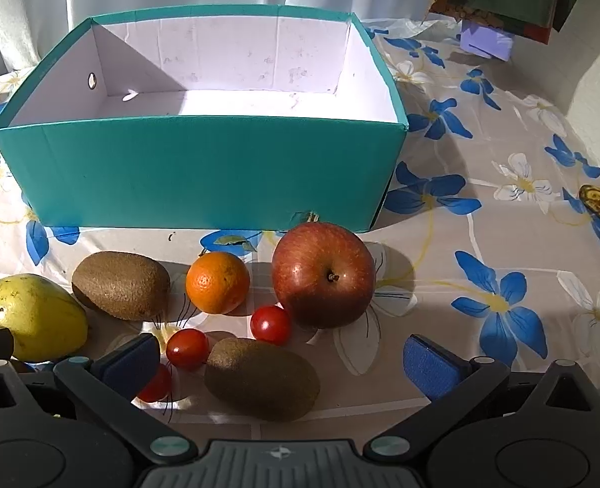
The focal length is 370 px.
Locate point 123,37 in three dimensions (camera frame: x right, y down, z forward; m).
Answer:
(-0.188, -0.225, 0.328)

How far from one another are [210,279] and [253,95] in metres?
0.260

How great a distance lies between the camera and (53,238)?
0.873ft

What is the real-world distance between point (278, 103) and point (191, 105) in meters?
0.097

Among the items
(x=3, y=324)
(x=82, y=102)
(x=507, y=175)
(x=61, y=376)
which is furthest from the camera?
(x=507, y=175)

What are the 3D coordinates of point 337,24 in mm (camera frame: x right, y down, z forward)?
(42, -229, 342)

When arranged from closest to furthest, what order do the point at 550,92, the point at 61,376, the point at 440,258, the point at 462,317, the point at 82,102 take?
the point at 61,376, the point at 462,317, the point at 440,258, the point at 82,102, the point at 550,92

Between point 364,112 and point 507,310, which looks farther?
point 364,112

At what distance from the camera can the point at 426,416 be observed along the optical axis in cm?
6.5

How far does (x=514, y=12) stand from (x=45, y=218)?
0.538 m

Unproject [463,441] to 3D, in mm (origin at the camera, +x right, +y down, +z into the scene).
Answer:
(29, 35, 55)

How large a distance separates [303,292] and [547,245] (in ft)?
0.895

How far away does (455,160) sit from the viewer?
0.374 metres

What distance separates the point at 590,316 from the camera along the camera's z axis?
278mm

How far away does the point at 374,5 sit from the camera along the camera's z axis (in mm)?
545

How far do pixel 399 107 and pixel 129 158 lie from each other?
0.180m

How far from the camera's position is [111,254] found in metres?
0.228

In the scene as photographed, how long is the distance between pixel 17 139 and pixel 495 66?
2.301 ft

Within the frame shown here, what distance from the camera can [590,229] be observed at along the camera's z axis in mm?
347

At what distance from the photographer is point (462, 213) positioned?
328 mm

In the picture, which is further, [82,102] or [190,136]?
[82,102]

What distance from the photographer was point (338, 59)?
37.9 centimetres

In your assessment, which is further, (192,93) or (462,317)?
(192,93)
